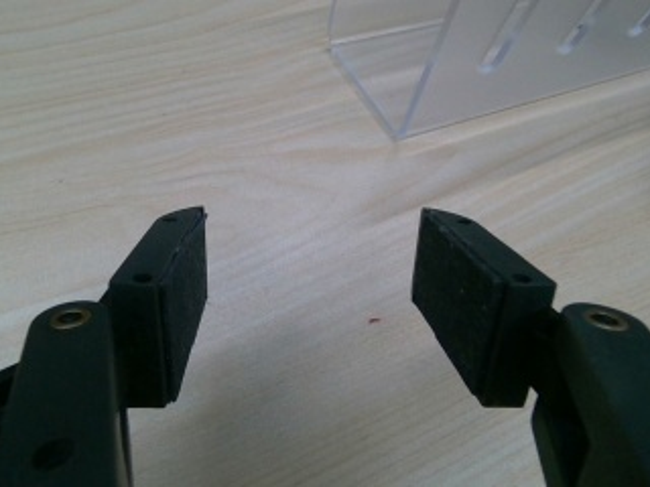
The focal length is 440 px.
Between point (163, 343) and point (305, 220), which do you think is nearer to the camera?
point (163, 343)

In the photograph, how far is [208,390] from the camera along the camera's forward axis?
120mm

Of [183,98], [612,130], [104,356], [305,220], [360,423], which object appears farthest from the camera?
[612,130]

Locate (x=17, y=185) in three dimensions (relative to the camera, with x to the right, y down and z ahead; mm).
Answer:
(-106, -20, 142)

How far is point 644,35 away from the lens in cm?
19.9

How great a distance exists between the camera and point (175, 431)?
11.3 cm

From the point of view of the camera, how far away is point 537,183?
18.2 centimetres

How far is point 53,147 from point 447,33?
0.464 ft

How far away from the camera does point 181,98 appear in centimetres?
17.6

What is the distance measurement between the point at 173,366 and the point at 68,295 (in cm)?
7.2

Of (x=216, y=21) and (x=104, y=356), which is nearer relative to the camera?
(x=104, y=356)

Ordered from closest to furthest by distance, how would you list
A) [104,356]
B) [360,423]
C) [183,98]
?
[104,356], [360,423], [183,98]

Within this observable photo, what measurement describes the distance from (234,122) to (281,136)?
0.02 meters

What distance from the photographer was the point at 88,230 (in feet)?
0.45

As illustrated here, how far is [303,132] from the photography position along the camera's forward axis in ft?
0.58

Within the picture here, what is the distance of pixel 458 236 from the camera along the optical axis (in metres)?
0.09

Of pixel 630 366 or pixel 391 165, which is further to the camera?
pixel 391 165

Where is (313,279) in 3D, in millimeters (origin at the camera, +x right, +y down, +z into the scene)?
(-4, 12, 143)

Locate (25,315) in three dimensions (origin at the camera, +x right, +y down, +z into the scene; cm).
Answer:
(-8.8, 2.1, 12.1)

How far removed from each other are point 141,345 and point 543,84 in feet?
0.64

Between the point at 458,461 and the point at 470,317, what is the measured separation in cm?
5.7

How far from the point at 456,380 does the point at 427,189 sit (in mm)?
71

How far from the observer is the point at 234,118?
17.5 centimetres
